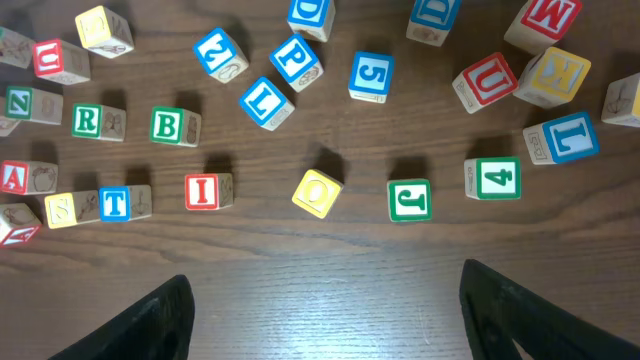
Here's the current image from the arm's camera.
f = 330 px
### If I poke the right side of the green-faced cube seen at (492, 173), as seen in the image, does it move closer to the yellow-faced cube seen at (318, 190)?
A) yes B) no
A) yes

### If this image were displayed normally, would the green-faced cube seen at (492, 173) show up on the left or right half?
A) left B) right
B) right

